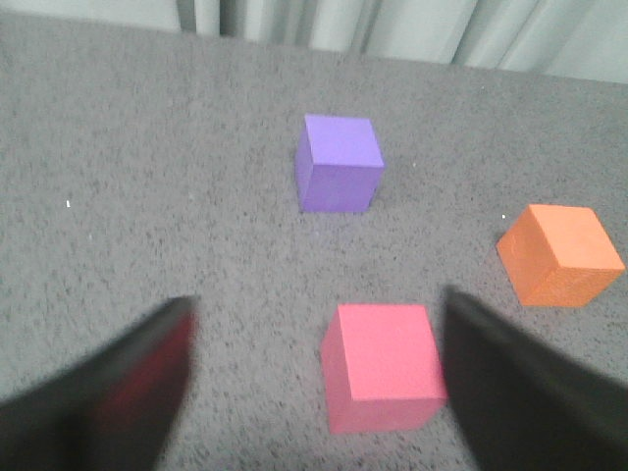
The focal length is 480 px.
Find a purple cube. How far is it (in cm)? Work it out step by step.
Location: (339, 162)
Opposite edges: (340, 117), (340, 211)
Size in the image = 211 - 117 = 94 px
Actual size ≈ 8.3 cm
Depth = focal length × actual size / size in the image = 480 × 8.3 / 94 = 42.4 cm
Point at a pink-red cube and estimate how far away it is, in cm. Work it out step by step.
Location: (383, 372)
Opposite edges: (377, 305), (389, 430)
Size in the image = √((389 - 377)² + (430 - 305)²) = 126 px
Actual size ≈ 8.0 cm
Depth = focal length × actual size / size in the image = 480 × 8.0 / 126 = 30.5 cm
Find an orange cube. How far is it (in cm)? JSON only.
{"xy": [559, 255], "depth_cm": 37.0}
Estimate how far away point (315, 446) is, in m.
0.307
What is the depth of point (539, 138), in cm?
57.3
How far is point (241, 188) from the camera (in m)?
0.433
